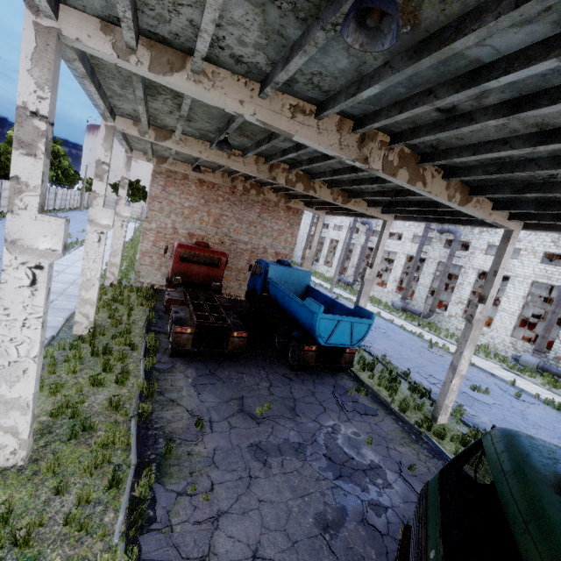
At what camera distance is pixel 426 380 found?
1473cm

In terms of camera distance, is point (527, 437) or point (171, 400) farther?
point (171, 400)

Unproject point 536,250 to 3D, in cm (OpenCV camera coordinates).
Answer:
(2178, -257, 2383)

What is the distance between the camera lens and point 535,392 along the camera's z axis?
17.3 metres

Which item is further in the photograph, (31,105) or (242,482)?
(242,482)

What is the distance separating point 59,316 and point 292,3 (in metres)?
13.3

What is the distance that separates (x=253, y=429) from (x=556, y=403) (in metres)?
18.9

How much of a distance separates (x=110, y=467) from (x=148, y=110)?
9.33m

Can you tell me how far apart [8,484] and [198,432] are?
360 cm

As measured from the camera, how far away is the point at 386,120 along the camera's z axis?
545cm

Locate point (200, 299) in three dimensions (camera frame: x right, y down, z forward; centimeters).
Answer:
(-388, 91, 1359)

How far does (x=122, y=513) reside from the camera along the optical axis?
16.2 ft

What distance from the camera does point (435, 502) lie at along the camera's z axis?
399 centimetres

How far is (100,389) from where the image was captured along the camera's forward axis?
26.4ft

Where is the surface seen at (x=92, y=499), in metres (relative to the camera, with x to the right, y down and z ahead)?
(-3.48, 4.04, 5.19)

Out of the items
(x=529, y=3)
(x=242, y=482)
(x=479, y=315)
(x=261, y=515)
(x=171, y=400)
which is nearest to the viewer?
(x=529, y=3)

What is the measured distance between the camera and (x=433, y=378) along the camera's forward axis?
50.4 ft

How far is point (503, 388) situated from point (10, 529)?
2120 centimetres

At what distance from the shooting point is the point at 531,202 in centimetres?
796

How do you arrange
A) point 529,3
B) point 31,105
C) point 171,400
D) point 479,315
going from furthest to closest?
1. point 479,315
2. point 171,400
3. point 31,105
4. point 529,3

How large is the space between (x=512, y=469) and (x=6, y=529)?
7346 mm

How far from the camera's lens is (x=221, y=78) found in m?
5.15
